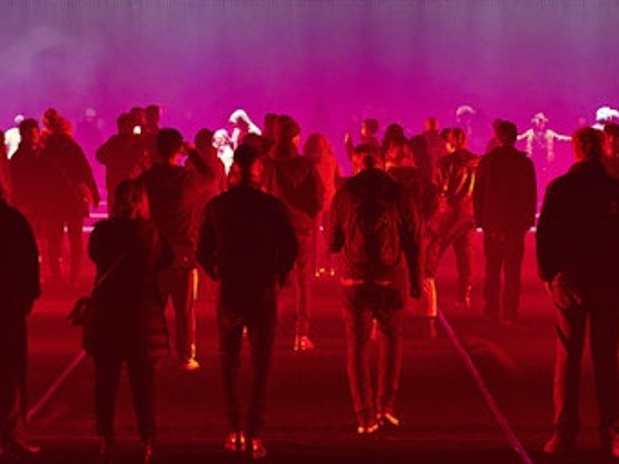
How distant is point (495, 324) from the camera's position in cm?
2334

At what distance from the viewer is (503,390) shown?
56.8 feet

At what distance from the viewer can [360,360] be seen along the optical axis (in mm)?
14825

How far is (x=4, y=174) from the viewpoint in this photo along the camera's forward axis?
26727 millimetres

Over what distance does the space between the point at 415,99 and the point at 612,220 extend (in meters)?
34.6

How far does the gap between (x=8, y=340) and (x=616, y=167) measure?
392 inches

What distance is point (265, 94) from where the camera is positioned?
47.8 m

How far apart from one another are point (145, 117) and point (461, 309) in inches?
171

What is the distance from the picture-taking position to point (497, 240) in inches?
913

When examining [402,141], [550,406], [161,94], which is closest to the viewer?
[550,406]

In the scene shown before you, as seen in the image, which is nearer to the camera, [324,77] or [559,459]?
[559,459]

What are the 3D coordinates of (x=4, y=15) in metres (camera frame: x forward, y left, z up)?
(47.91, 6.42, 4.56)

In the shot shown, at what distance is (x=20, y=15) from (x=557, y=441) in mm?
35331

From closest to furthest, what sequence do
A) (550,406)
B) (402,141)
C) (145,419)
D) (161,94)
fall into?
(145,419), (550,406), (402,141), (161,94)

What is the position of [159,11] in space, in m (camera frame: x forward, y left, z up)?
(47.69, 3.14, 4.61)

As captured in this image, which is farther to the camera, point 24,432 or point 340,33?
point 340,33

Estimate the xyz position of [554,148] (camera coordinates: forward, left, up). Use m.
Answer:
(48.19, -5.18, 1.76)

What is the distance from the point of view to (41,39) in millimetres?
47943

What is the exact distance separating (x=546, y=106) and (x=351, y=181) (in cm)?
3412

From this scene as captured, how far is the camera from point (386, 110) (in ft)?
159

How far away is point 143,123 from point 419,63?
22.0 meters

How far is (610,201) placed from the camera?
1356 cm

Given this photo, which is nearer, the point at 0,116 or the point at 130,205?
the point at 130,205
